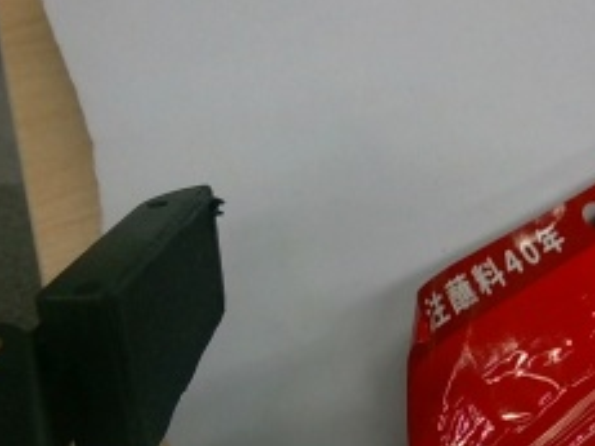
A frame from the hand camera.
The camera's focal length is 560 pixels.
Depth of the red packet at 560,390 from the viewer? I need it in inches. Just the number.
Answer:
4.5
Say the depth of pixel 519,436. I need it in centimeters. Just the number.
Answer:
11.0
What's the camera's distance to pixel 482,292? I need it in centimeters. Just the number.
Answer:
12.2
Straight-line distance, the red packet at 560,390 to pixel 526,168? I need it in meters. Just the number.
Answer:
0.066
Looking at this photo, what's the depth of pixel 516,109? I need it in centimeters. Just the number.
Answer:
16.6
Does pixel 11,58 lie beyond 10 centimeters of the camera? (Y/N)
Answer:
Y
